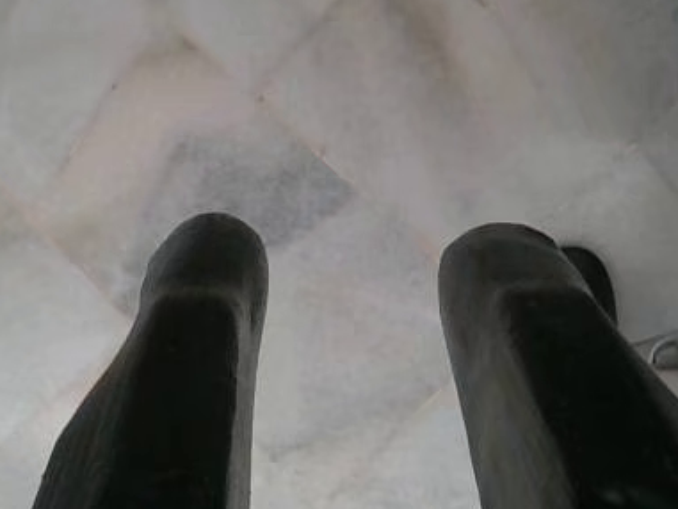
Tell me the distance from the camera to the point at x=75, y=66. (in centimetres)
68.1
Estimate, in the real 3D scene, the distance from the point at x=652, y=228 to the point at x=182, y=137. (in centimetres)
41.6
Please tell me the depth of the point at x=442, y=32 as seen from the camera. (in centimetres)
62.6
